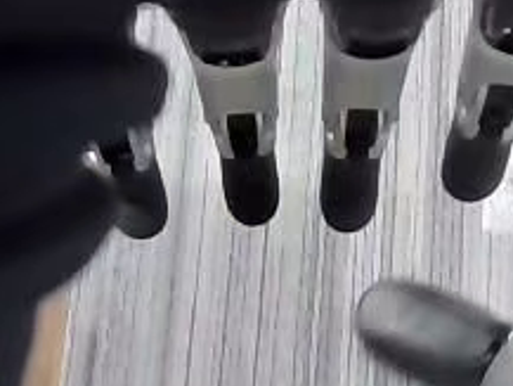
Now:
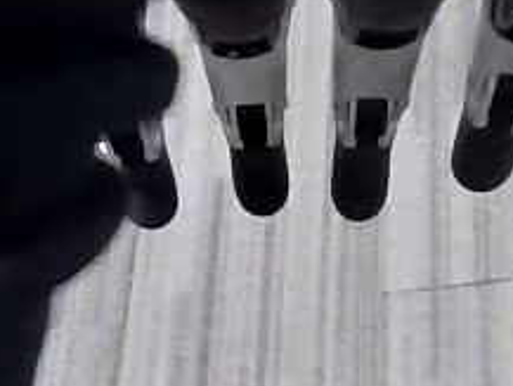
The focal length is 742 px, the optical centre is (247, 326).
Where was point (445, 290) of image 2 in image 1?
hidden
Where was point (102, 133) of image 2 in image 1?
on the gripper
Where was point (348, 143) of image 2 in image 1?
on the gripper
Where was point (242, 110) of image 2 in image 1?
on the gripper
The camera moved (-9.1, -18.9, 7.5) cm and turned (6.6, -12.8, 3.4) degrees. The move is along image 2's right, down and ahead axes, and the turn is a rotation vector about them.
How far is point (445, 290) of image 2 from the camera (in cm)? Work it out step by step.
In image 1: hidden, so can't triangulate
Depth by eye ≈ 66.4 cm
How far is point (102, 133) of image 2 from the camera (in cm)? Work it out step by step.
In image 1: it moves with the camera, so can't triangulate
Depth by eye ≈ 8.2 cm
